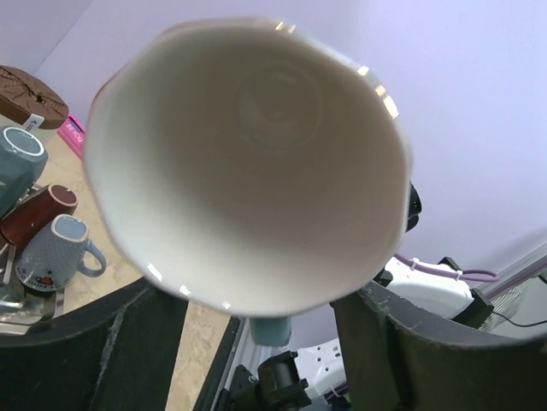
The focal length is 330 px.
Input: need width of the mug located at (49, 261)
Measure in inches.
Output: about 3.8 in
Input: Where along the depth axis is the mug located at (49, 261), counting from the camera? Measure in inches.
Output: about 16.1 in
